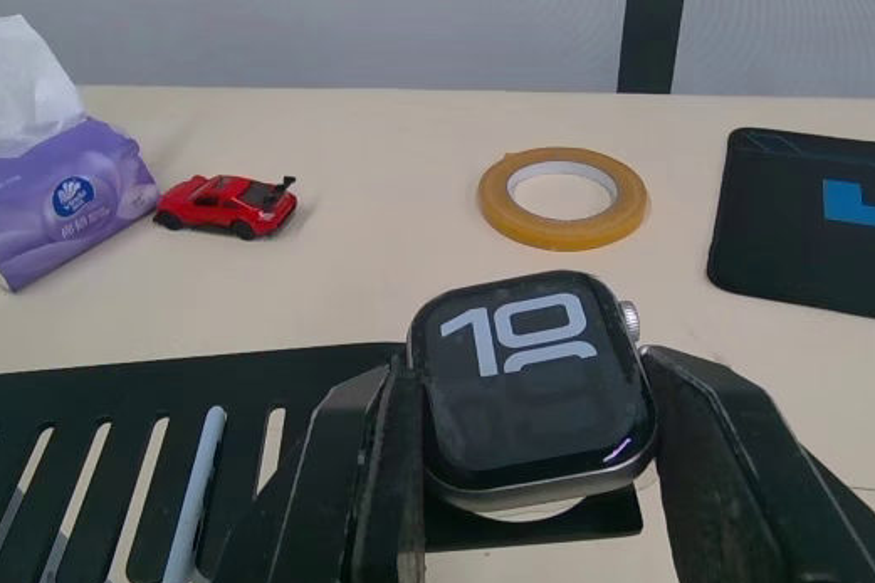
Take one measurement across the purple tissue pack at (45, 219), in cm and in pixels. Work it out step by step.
Real size ≈ 7.2 cm
Edges: (25, 154), (60, 264)
Size in pixels = √((60 - 25)² + (264 - 154)²) = 115 px
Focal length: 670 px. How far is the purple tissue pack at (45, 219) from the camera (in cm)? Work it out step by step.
Distance = focal length · real size / size in pixels = 670 · 7.2 / 115 = 41.9 cm
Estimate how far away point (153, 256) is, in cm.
43.8
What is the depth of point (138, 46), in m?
0.739
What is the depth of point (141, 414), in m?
0.112
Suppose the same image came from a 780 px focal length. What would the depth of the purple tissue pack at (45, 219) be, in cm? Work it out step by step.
Distance = focal length · real size / size in pixels = 780 · 7.2 / 115 = 48.8 cm
